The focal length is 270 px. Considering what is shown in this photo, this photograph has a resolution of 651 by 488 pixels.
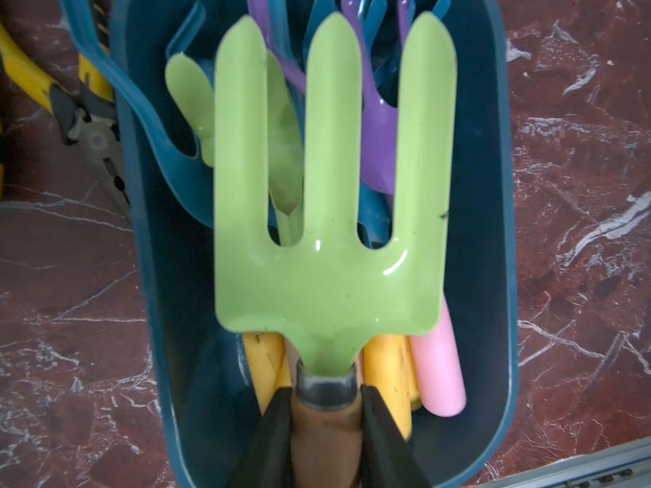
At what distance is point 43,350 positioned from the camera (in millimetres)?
163

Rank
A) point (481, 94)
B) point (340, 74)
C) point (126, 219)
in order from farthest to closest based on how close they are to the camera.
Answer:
point (126, 219), point (481, 94), point (340, 74)

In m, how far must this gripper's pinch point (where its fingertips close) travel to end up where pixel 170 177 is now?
0.095

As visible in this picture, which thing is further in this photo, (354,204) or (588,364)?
(588,364)

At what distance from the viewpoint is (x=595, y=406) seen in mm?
232

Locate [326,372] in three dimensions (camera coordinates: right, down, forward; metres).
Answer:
(0.000, 0.036, 0.081)

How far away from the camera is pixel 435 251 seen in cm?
8.2

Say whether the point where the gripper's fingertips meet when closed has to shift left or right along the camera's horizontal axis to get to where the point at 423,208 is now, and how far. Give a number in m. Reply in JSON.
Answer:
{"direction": "right", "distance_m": 0.029}

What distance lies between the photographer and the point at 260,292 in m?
0.084

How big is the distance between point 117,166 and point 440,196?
0.551 feet

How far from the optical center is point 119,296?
0.167 meters

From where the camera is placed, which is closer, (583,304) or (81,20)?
(81,20)

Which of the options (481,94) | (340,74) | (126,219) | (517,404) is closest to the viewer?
(340,74)

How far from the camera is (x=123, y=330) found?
169 mm

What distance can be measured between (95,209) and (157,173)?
0.085m

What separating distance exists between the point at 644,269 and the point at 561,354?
100 mm

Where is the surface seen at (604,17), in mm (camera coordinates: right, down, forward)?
(213, -162, 208)

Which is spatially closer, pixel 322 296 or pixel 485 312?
pixel 322 296

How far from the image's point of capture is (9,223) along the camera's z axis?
155 mm

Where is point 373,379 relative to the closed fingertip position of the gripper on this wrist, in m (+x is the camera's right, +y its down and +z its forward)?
(0.026, 0.018, 0.052)

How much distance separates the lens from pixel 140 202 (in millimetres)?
104

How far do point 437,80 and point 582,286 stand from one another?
0.790 ft

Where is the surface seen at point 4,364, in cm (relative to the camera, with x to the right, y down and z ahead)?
(-18.9, 6.7, 16.0)

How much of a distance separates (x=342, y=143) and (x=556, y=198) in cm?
21.9

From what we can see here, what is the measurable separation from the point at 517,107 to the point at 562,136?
44mm

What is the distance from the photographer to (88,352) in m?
0.167

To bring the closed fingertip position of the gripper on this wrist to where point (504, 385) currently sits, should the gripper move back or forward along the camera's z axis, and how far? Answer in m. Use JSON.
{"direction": "forward", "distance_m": 0.045}
